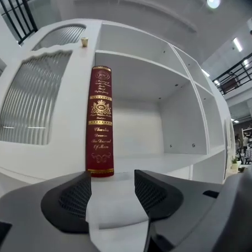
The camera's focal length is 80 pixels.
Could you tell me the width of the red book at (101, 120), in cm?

4.4

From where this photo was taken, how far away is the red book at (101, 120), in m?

0.140

